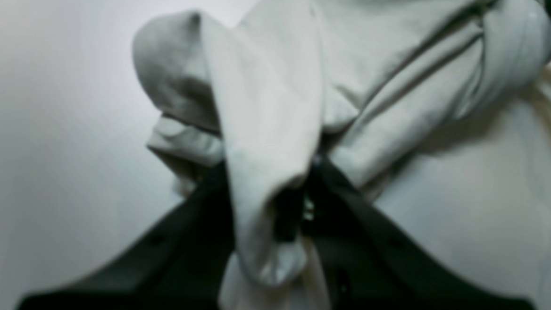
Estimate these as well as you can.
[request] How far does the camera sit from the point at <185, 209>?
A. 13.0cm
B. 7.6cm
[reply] B.
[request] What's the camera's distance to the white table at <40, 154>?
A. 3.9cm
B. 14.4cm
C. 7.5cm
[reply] B.
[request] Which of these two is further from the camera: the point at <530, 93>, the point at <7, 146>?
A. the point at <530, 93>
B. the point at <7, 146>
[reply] A.
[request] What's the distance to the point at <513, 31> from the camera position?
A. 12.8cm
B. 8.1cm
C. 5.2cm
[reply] A.
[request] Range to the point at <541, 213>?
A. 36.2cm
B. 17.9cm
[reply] B.
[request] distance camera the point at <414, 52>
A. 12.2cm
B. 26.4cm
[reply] A.
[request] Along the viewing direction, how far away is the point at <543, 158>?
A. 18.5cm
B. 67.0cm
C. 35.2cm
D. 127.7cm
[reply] A.
